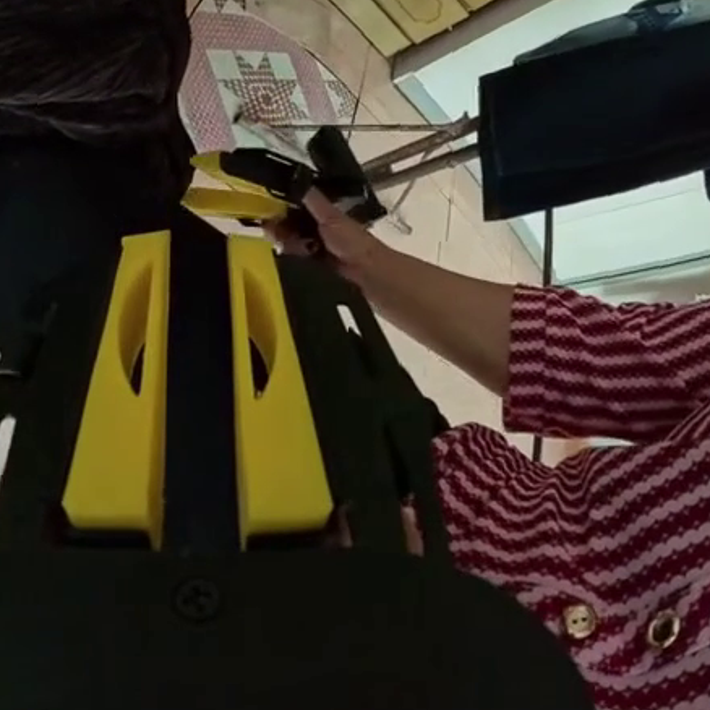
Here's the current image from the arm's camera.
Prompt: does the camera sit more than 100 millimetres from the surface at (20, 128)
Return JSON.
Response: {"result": true}

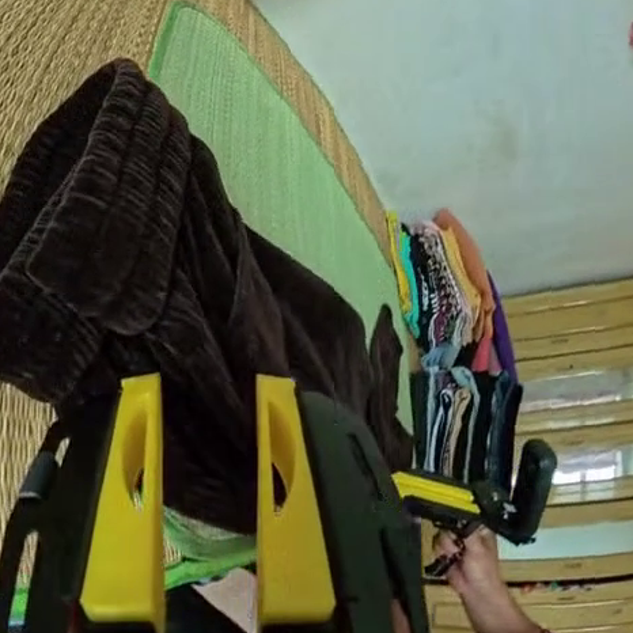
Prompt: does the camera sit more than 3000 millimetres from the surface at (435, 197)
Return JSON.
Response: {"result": false}

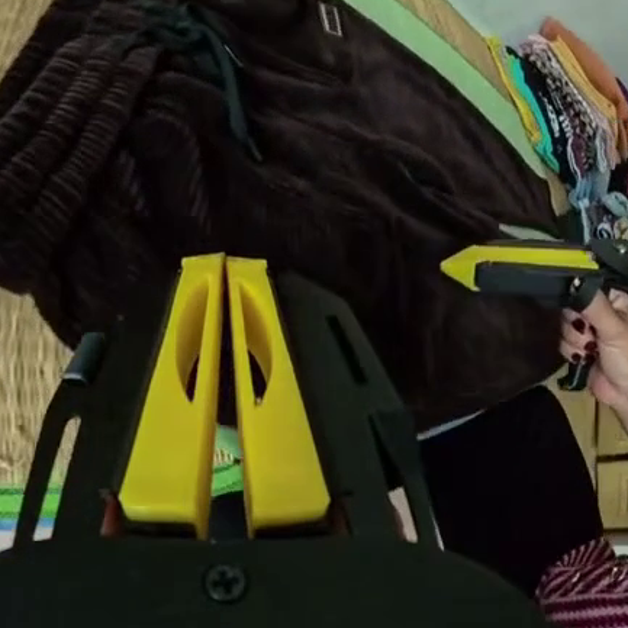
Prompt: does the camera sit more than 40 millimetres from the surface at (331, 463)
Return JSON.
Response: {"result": true}

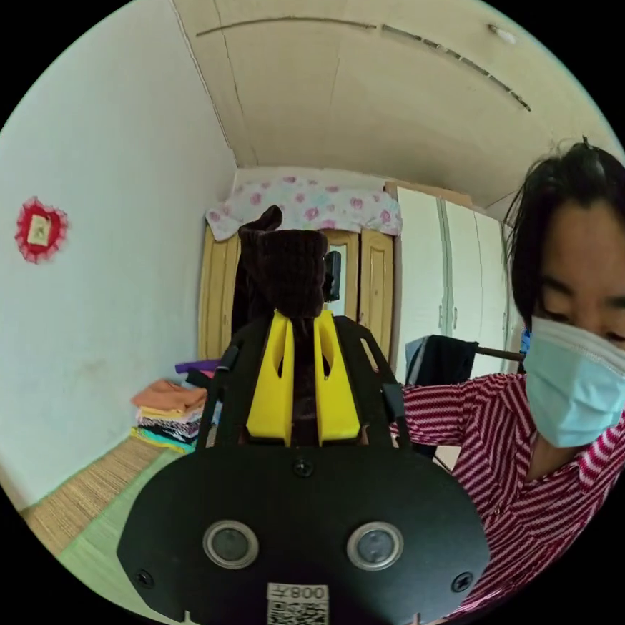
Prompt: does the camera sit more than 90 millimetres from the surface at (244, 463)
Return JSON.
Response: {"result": false}

